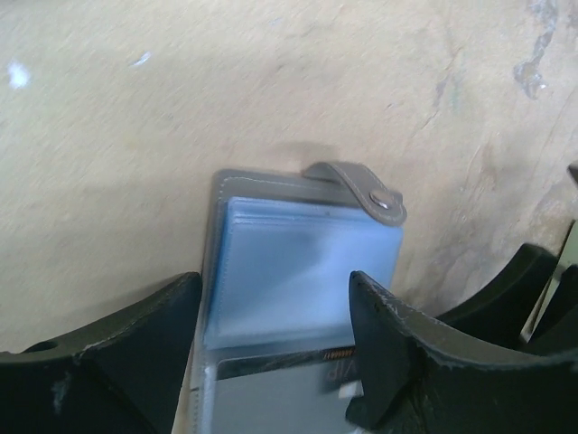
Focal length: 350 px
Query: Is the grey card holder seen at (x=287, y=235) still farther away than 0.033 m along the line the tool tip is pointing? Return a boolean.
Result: False
